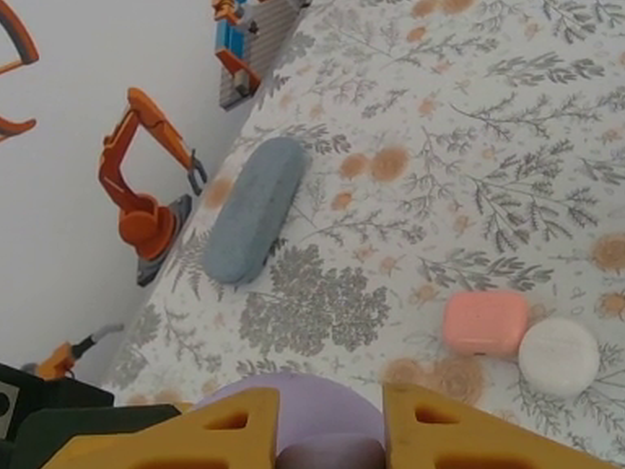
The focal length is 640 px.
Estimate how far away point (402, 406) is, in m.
0.084
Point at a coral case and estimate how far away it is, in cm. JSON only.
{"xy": [485, 323], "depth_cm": 43.6}
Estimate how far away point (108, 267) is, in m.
0.735
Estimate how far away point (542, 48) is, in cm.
56.8
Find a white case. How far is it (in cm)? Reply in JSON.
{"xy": [559, 357], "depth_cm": 39.8}
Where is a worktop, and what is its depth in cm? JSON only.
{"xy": [586, 122], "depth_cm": 50.1}
